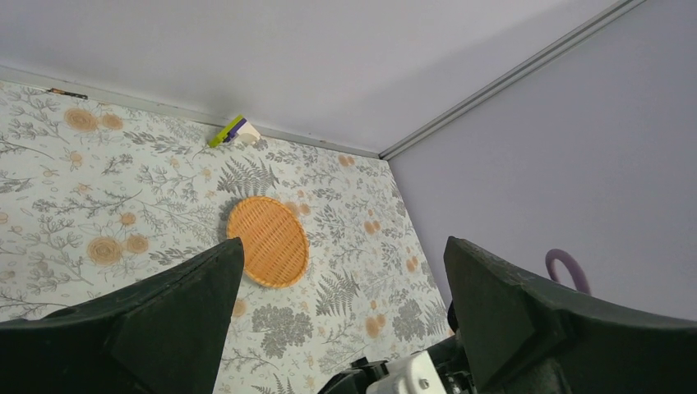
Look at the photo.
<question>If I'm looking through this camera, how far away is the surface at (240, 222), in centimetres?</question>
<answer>62.1</answer>
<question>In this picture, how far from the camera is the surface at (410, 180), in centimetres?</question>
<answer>117.8</answer>
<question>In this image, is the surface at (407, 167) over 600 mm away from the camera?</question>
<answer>yes</answer>
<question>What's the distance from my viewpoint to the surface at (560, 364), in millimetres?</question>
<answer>69</answer>
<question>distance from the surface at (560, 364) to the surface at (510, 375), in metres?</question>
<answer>0.025</answer>
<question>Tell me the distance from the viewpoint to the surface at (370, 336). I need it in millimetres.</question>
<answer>764</answer>
